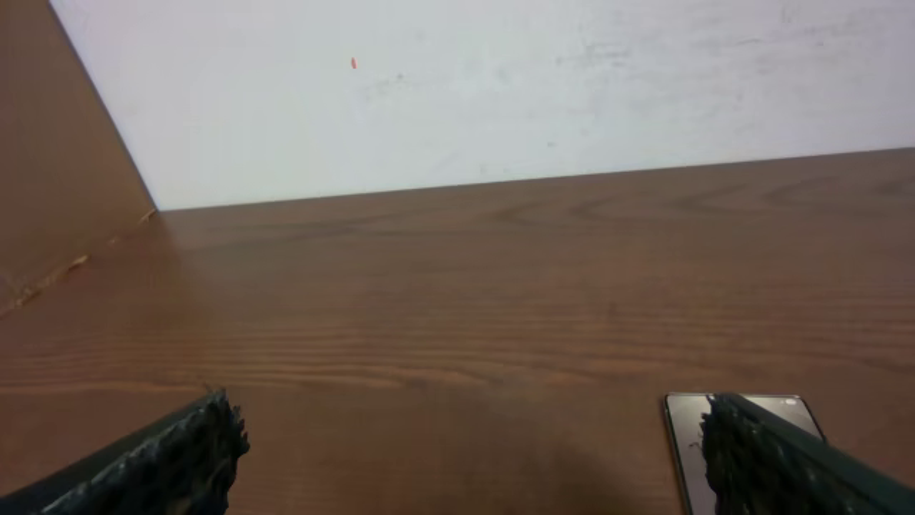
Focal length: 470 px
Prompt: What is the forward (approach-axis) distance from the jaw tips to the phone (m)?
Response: 0.140m

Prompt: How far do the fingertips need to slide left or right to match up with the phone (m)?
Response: right: 0.134m

